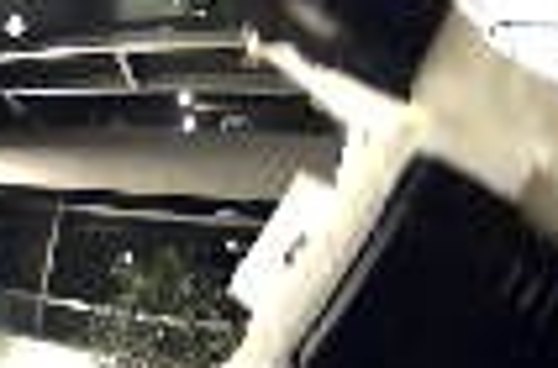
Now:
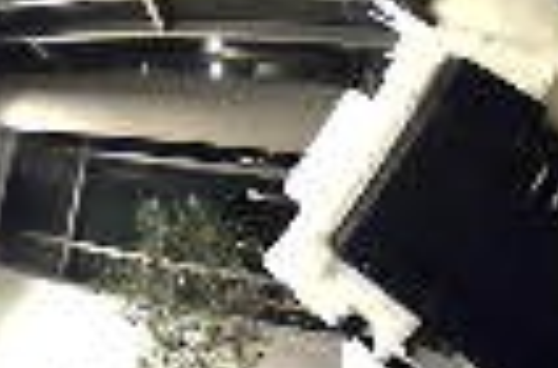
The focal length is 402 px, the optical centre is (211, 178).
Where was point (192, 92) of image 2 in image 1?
[167, 144]
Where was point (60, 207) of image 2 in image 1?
[34, 263]
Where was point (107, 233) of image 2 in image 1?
[83, 288]
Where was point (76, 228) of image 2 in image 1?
[50, 284]
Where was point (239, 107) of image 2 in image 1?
[216, 158]
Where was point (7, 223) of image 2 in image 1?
out of view
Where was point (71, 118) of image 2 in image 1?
[44, 171]
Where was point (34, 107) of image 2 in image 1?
[7, 161]
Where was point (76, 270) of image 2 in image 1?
[51, 326]
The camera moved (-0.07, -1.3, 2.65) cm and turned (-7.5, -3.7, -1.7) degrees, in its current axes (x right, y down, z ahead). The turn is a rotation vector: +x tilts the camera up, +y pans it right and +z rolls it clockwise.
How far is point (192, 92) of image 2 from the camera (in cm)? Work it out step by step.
In image 1: (167, 144)
Lens distortion: small
Corrected for the turn = (167, 144) rotated by (7.5, 3.7, 1.7) degrees = (194, 89)
Parallax in y = 89 - 92 = -3 px, too small to triangulate
Depth by eye ≈ 274.6 cm
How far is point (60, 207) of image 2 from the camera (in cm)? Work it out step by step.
In image 1: (34, 263)
Lens distortion: too large to triangulate
Depth by eye ≈ 368.3 cm
